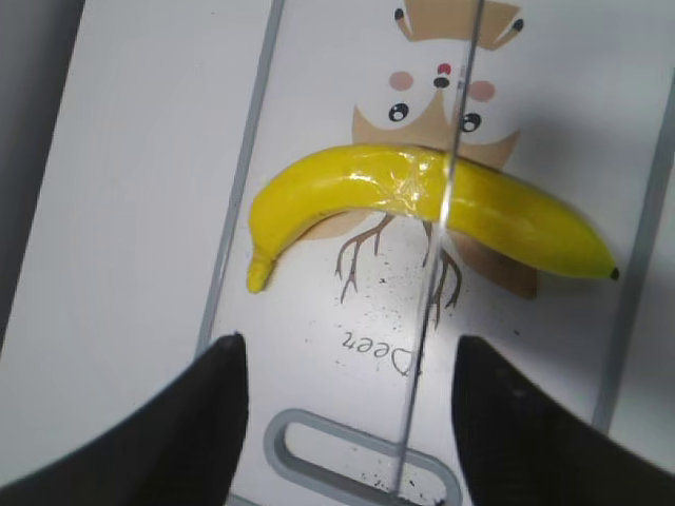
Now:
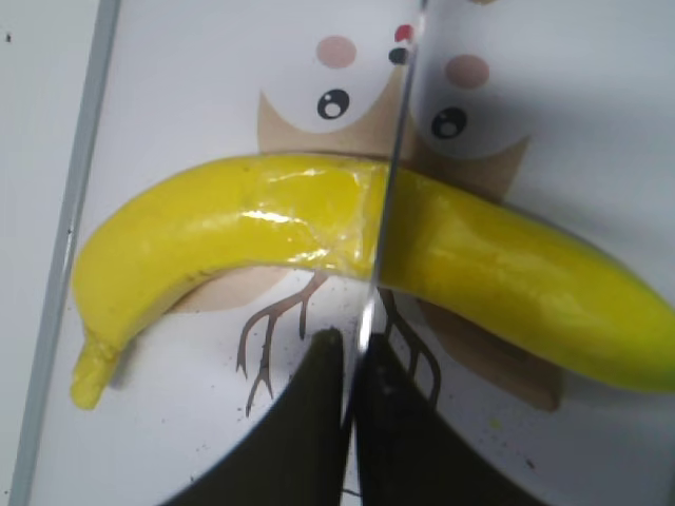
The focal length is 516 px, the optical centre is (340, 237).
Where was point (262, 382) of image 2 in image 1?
[350, 282]
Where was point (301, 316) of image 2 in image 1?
[375, 242]
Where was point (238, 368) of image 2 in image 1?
[336, 273]
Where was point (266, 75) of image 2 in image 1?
[357, 95]
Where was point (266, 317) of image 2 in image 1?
[354, 243]
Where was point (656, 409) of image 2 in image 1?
[597, 300]
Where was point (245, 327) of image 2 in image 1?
[341, 249]
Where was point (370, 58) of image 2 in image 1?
[422, 84]
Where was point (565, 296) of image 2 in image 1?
[525, 222]
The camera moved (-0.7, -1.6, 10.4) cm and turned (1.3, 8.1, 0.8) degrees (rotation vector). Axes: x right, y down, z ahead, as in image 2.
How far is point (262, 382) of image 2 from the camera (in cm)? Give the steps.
In image 1: (350, 282)
Lens distortion: small
With the camera's turn undone = (350, 282) rotated by (-1.3, -8.1, -0.8) degrees = (277, 295)
Disparity in y = 295 − 382 = -87 px
Pixels from centre = 295 − 237 = 58 px
Depth = (focal length × move down − pixels from centre × move ahead) ÷ disparity = (516 × (-1.6) − 58 × 10.4) ÷ (-87) = (-825.6 − 603.2) ÷ (-87) = -1428.8 ÷ (-87) = 16.4 cm
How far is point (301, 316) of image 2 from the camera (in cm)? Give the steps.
In image 1: (375, 242)
Lens distortion: small
With the camera's turn undone = (375, 242) rotated by (-1.3, -8.1, -0.8) degrees = (302, 254)
Disparity in y = 254 − 316 = -62 px
Pixels from centre = 254 − 237 = 17 px
Depth = (focal length × move down − pixels from centre × move ahead) ÷ disparity = (516 × (-1.6) − 17 × 10.4) ÷ (-62) = (-825.6 − 176.8) ÷ (-62) = -1002.4 ÷ (-62) = 16.2 cm
